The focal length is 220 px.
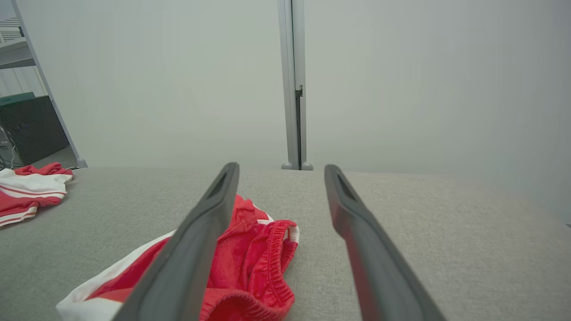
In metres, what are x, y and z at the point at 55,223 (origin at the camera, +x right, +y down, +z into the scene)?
(-0.364, 0.103, 0.328)

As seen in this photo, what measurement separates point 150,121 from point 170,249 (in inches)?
35.03

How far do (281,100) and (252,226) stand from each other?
0.53 metres

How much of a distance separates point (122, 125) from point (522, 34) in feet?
4.16

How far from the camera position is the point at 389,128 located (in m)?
0.65

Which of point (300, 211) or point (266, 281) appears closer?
point (266, 281)

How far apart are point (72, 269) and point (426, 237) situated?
0.43 m

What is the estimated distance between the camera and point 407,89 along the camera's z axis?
1.960 ft

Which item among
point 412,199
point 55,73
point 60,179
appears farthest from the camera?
point 55,73

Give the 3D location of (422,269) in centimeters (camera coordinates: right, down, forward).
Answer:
(14.5, 11.6, 22.4)

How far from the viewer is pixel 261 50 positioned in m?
0.63

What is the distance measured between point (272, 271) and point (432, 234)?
0.21 meters

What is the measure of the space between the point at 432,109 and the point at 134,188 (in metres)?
0.76

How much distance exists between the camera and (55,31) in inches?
28.87

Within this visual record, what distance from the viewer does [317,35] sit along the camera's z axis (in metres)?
0.59

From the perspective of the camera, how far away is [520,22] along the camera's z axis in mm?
481

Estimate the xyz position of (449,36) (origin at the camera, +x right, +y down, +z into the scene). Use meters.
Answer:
(0.413, -0.307, 0.528)

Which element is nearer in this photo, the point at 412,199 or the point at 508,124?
the point at 412,199

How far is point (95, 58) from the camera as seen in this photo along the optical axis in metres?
0.74

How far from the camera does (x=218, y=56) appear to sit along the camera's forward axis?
2.173 feet

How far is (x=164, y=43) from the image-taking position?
2.225 feet

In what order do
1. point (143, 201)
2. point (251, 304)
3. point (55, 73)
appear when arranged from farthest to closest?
point (55, 73), point (143, 201), point (251, 304)

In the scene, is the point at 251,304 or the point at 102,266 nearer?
the point at 251,304
